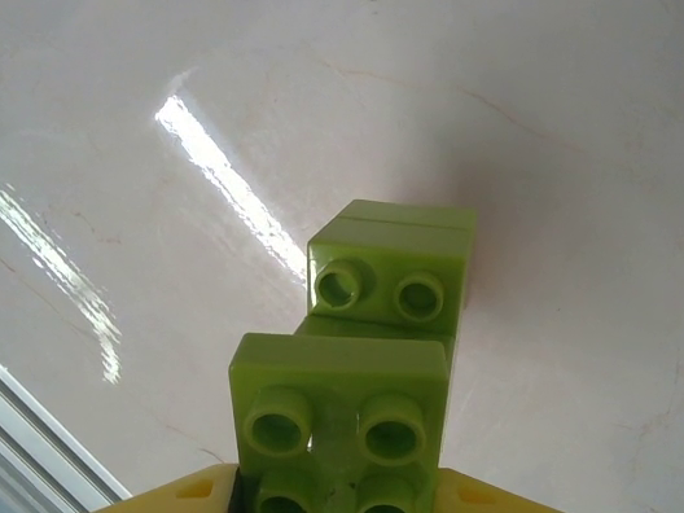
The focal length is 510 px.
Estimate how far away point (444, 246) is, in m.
0.097
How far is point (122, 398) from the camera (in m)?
0.245
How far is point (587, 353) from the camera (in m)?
0.175
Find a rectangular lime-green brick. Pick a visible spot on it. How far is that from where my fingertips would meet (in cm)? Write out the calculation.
Where the fingertips would meet: pixel (336, 490), depth ≈ 9.4 cm
Rectangular lime-green brick: pixel (338, 417), depth ≈ 7.6 cm
Ahead = object depth − fingertip depth = 7.6 − 9.4 = -1.8 cm
Right of the fingertips ≈ 0.0 cm
Down from the fingertips ≈ -1.7 cm
Straight-line distance = √(ahead² + right² + down²) = √((-1.8)² + 0.0² + (-1.7)²) = 2.5 cm
